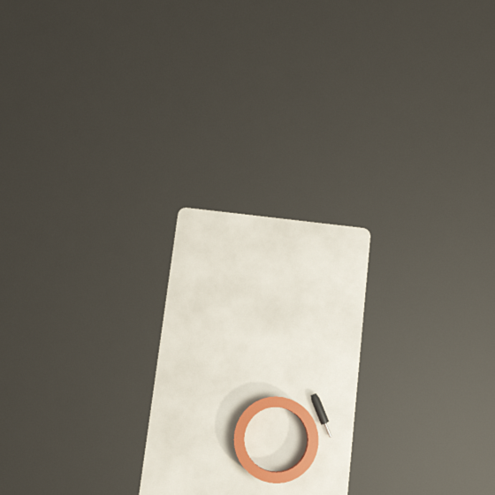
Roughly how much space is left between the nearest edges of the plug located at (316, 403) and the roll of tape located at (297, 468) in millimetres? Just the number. 7
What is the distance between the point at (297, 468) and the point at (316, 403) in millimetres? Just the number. 81
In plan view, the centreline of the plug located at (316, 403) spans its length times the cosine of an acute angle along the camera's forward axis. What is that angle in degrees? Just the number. 23
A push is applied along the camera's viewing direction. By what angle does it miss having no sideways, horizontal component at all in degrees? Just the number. 12
